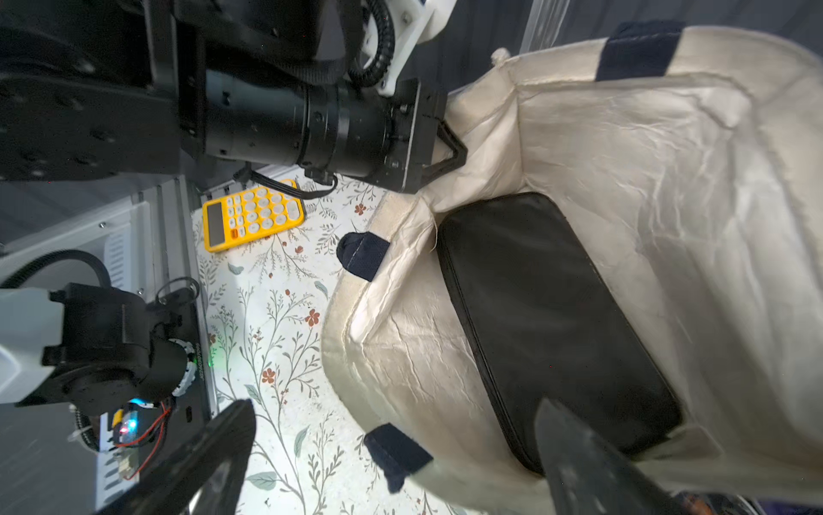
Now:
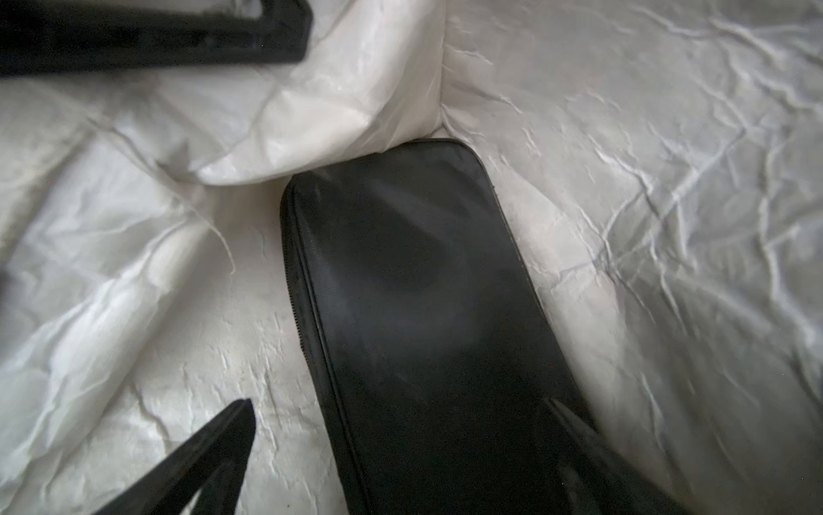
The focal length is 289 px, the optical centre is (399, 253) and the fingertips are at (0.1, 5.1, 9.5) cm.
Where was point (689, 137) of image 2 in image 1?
[651, 168]
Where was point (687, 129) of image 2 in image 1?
[648, 165]
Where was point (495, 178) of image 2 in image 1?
[565, 210]
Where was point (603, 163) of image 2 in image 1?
[621, 188]
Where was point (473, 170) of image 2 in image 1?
[548, 208]
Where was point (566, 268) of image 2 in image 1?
[620, 259]
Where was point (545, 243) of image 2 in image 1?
[604, 246]
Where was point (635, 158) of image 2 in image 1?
[633, 181]
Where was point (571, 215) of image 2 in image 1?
[615, 223]
